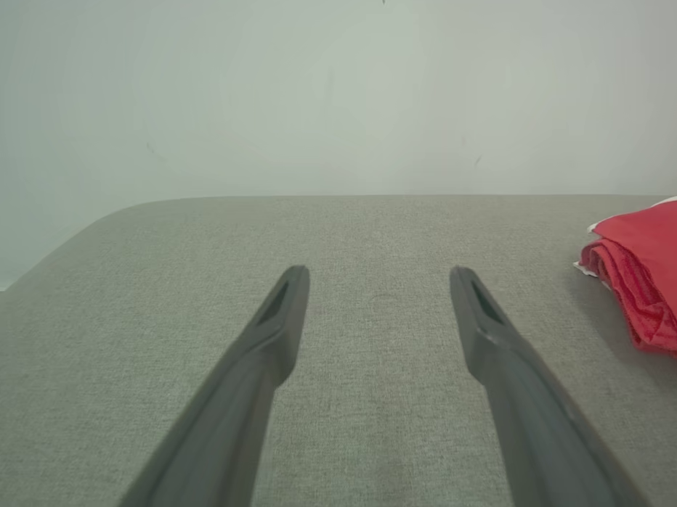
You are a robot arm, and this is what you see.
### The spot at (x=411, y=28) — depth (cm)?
54.9cm

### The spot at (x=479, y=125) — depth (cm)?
61.9cm

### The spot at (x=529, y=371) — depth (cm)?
6.9cm

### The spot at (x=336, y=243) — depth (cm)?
35.8cm

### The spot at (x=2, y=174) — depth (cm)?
67.0cm

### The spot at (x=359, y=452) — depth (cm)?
18.7cm

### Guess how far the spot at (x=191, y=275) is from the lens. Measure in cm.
32.6cm

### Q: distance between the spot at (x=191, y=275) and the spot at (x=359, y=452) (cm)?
21.9cm

